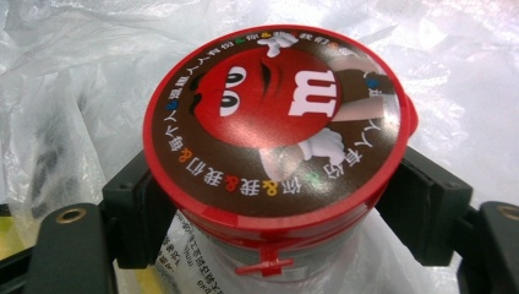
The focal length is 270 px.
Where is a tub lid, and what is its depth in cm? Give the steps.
Location: (273, 119)
Edge pixels: (145, 121), (400, 121)
Size in pixels = 400 - 145 = 255 px
Real size: about 5.7 cm
Distance from the camera = focal length * real size / size in pixels = 270 * 5.7 / 255 = 6.0 cm
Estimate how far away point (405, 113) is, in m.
0.057
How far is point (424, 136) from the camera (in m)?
0.140
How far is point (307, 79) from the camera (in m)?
0.064
